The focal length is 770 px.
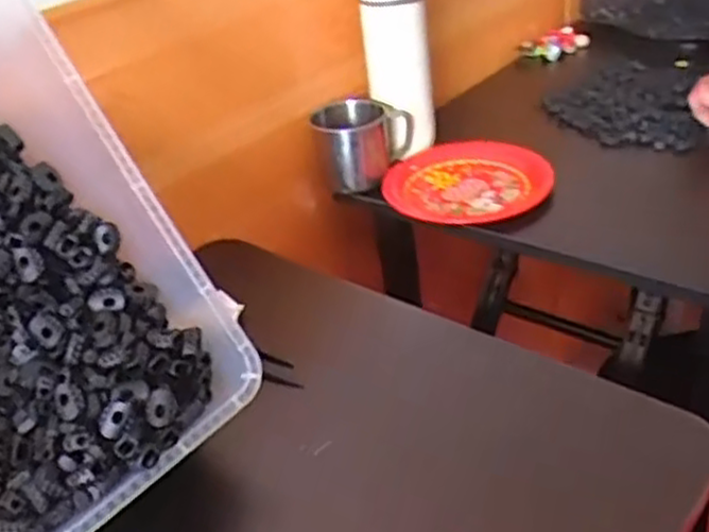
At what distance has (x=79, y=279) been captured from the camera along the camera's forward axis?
19.51 inches

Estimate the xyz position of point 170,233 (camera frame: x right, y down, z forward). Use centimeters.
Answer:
(-11.5, -2.1, 48.3)

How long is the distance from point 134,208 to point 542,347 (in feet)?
1.682

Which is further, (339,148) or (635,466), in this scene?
(339,148)

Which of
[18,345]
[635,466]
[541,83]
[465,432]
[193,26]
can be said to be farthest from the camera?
[541,83]

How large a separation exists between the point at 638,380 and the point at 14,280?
630 millimetres

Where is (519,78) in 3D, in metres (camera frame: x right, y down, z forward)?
(0.229, -0.260, 1.066)

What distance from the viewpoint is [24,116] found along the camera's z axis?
0.525m

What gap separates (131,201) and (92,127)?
5.0 centimetres

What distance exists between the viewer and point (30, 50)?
483mm

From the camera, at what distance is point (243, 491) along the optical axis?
622 millimetres

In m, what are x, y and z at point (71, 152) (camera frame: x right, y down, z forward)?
(-0.186, -0.075, 0.508)

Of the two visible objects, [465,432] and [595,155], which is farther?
[595,155]

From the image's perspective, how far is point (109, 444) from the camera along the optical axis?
17.53 inches

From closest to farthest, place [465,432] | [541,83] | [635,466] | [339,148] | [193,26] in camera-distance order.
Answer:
[635,466]
[465,432]
[193,26]
[339,148]
[541,83]

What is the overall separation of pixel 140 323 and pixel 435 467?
0.248 m

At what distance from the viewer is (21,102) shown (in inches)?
20.52

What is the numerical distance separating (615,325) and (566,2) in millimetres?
636

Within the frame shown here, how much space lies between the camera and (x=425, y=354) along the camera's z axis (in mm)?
610

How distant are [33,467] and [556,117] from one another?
2.338 feet

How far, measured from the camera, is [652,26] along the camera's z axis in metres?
1.111

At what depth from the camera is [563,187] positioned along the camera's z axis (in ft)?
2.800

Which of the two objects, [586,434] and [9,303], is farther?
[586,434]
